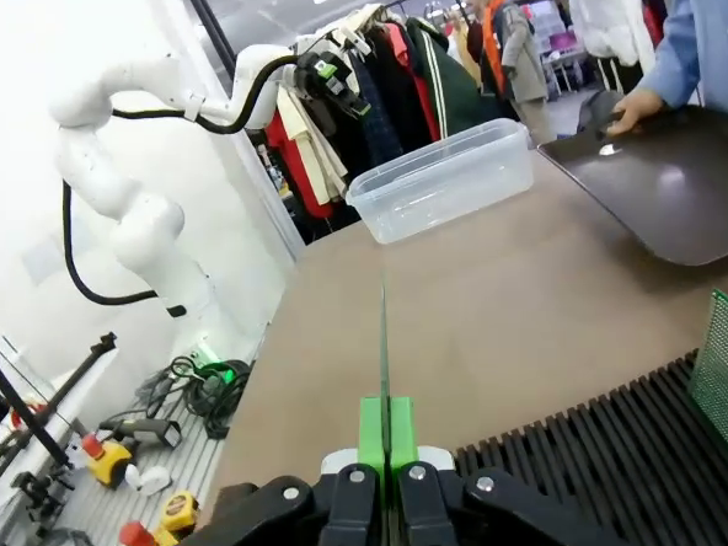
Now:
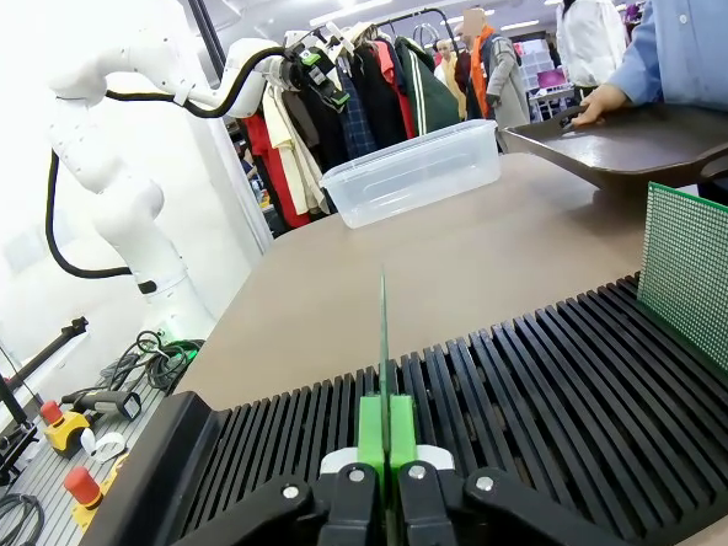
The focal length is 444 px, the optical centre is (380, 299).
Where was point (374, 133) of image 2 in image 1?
[391, 116]
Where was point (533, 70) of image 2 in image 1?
[544, 33]
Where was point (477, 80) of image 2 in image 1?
[491, 51]
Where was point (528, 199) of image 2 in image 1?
[564, 219]
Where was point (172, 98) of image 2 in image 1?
[183, 114]
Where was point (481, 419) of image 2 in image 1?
hidden
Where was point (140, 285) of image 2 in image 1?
[169, 309]
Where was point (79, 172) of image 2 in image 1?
[94, 201]
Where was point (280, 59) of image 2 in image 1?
[294, 67]
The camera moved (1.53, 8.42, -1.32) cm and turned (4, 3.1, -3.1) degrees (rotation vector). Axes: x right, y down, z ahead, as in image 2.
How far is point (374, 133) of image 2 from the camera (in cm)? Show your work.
In image 1: (391, 116)
Lens distortion: too large to triangulate
Estimated depth ≈ 184.9 cm
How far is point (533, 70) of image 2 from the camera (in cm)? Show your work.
In image 1: (544, 33)
Lens distortion: too large to triangulate
Estimated depth ≈ 709.3 cm
